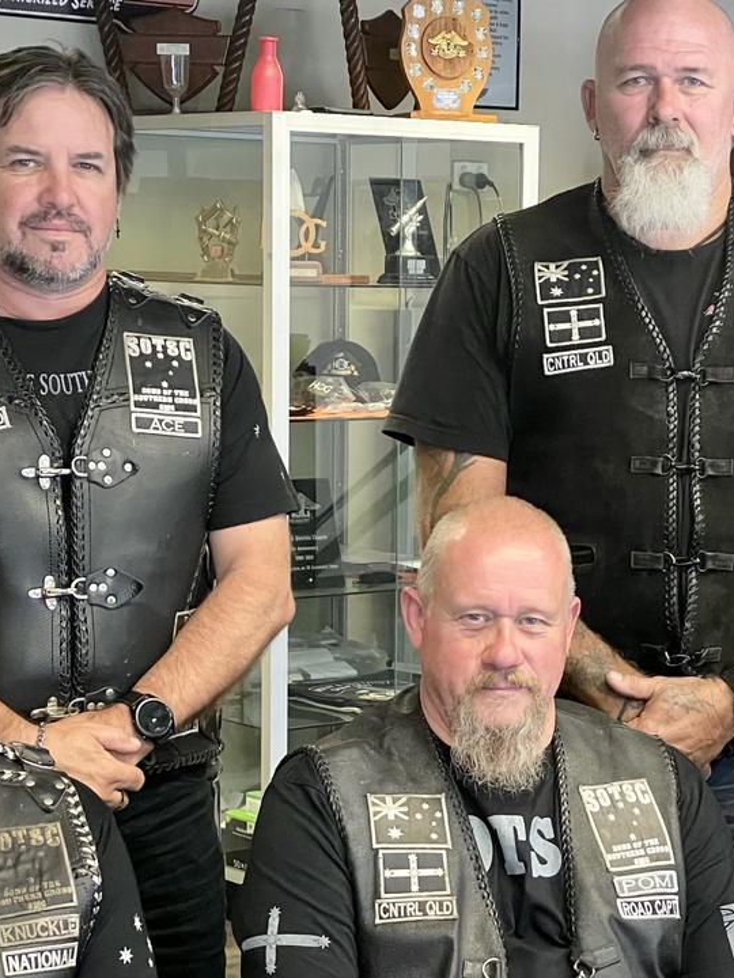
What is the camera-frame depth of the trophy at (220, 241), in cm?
482.8
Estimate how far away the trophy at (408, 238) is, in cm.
504.7
